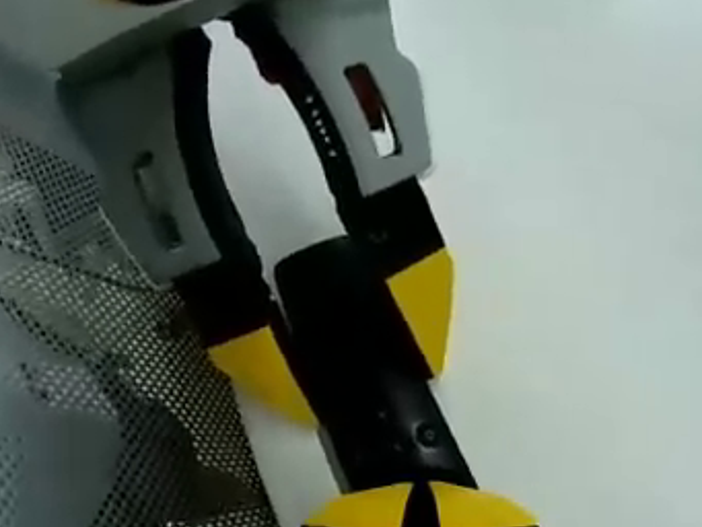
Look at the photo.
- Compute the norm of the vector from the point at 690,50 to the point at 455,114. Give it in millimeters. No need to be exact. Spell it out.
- two hundred nine millimetres
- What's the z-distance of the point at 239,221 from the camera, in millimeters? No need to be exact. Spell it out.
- one hundred thirty-two millimetres
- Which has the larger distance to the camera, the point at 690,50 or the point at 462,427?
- the point at 690,50
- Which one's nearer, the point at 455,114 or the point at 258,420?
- the point at 258,420
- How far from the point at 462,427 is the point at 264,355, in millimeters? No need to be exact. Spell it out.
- seventy-one millimetres
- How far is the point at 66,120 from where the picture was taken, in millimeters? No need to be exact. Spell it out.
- ninety millimetres
